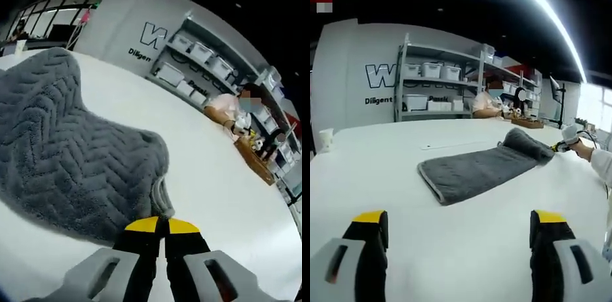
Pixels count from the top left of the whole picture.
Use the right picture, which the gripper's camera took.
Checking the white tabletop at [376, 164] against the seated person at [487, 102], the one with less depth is the white tabletop.
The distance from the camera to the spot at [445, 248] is 15.2 centimeters.
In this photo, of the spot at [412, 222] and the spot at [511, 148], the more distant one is the spot at [511, 148].
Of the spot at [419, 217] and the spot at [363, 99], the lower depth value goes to the spot at [419, 217].
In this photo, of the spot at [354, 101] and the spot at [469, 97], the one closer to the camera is the spot at [354, 101].
